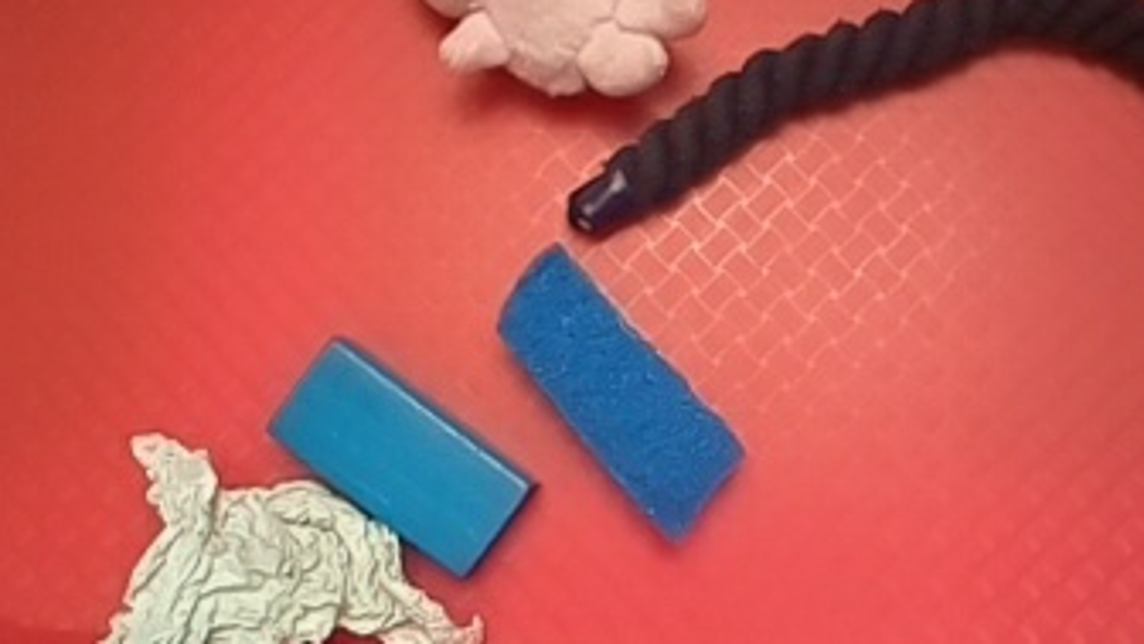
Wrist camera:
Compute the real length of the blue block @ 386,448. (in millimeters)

60 millimeters

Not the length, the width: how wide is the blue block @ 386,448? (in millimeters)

30 millimeters

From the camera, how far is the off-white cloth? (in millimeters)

252 millimeters

